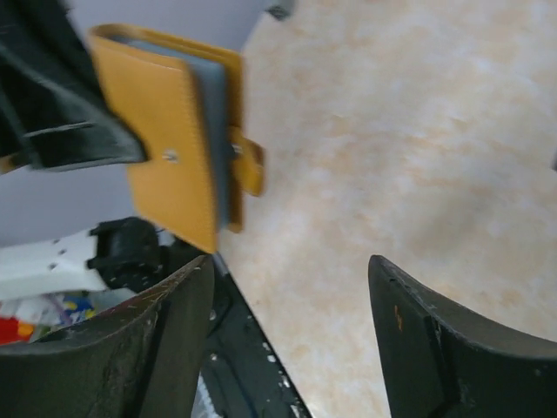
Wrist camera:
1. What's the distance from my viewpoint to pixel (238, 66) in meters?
0.165 m
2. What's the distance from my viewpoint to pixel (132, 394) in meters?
0.077 m
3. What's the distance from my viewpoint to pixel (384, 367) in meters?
0.122 m
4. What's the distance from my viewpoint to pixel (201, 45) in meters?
0.168 m
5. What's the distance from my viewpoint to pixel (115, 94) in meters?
0.189 m
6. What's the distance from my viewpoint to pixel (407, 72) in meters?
0.388 m
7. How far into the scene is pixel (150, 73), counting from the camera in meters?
0.167 m
